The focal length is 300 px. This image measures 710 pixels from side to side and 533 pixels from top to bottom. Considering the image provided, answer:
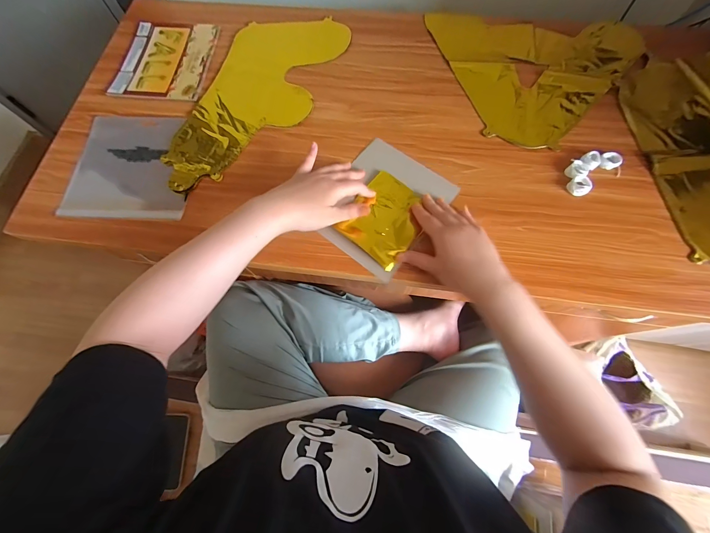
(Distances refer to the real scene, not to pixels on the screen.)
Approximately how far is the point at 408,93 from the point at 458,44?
0.489 ft

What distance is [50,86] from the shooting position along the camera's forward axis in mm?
1282

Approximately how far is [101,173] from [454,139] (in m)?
0.60

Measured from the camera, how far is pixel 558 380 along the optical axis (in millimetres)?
328

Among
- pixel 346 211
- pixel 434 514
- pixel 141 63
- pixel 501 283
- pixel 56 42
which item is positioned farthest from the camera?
pixel 56 42

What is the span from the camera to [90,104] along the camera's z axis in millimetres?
546

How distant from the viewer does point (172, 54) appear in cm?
56.8

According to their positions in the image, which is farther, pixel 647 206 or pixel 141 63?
pixel 141 63

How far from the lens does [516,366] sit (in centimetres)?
35.1

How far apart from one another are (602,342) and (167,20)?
1.38 metres

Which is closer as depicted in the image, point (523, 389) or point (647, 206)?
point (523, 389)

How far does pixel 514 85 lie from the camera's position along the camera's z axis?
1.712 ft

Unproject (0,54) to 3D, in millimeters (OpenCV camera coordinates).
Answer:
(-1327, -792, 1120)

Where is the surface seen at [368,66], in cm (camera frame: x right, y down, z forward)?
(2.5, -36.7, 55.1)

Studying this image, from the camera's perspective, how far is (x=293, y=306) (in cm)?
58.4

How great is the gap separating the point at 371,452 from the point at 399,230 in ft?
0.91

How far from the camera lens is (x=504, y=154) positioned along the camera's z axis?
0.48m

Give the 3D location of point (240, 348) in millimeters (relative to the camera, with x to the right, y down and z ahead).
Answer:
(-210, 151, 550)

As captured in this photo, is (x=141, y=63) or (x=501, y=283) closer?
(x=501, y=283)

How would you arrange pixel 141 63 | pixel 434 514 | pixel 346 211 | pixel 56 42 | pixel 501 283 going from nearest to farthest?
pixel 434 514
pixel 501 283
pixel 346 211
pixel 141 63
pixel 56 42

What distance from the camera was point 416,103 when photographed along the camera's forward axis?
1.692ft

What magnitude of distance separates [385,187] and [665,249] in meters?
0.40

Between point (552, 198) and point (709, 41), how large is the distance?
1.478 feet
